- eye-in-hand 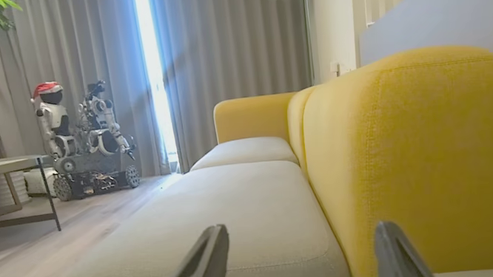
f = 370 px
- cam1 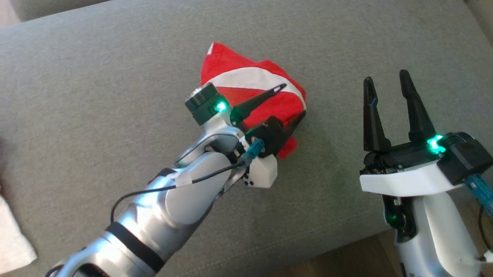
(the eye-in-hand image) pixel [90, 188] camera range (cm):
335
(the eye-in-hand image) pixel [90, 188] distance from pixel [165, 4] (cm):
189
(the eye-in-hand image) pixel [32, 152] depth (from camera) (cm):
401
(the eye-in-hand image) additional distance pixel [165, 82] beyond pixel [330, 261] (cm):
326
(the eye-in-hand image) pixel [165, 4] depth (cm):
388
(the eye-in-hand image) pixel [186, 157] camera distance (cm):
394
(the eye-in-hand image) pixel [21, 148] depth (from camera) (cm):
395
